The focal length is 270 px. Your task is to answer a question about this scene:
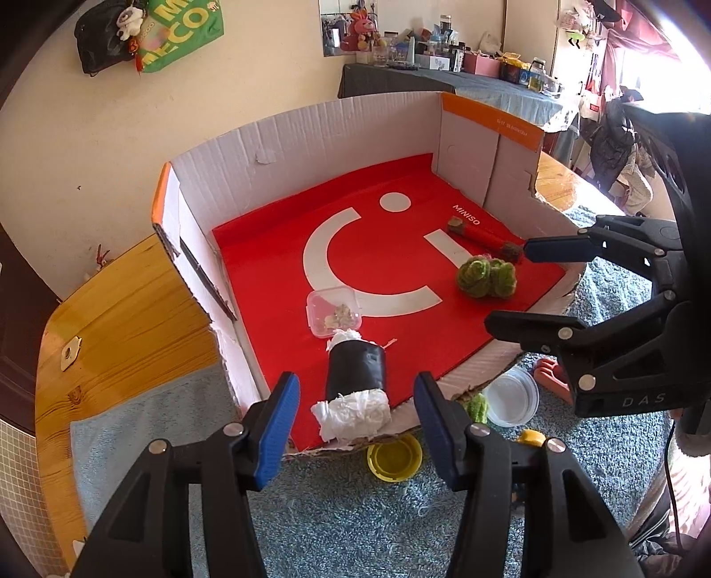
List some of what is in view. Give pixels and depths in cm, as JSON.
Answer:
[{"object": "cardboard box", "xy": [311, 133], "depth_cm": 20.2}, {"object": "black roll", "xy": [355, 371], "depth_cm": 14.1}]

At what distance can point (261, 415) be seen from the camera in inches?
3.37

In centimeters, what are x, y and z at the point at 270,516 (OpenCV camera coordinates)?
(-5.0, 12.3, 12.1)

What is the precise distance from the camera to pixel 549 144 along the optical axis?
3.568 ft

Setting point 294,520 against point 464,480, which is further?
point 294,520

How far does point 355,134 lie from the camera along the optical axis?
0.723 ft

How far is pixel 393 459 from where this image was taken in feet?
0.45

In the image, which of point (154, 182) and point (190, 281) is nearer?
point (190, 281)

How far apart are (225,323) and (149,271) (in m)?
0.18

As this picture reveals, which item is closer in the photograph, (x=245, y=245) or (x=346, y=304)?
(x=346, y=304)

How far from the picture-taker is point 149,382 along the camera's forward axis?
0.17m

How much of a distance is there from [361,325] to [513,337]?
100 millimetres

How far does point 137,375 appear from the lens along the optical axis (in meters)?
0.18

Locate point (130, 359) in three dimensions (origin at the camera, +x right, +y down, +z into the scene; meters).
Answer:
(-0.209, 0.047, 0.185)

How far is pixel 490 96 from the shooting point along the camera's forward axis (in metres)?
0.62

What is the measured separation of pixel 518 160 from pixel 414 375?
0.21 meters

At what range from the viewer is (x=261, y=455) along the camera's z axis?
0.07m

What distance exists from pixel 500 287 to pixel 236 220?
0.22 meters
